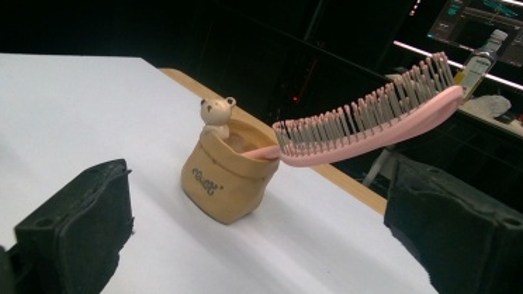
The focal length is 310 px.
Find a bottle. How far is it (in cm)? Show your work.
Location: (480, 62)
Edge pixels: (470, 57), (488, 70)
Span in pixels = √((488 − 470)² + (70 − 57)²) = 22 px
Actual span ≈ 7.0 cm
Distance from the camera = focal length × actual span / span in pixels = 310 × 7.0 / 22 = 98.6 cm
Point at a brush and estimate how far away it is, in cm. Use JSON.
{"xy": [404, 109], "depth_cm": 16.8}
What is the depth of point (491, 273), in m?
0.061
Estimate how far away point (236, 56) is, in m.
1.497
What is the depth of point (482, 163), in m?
1.432
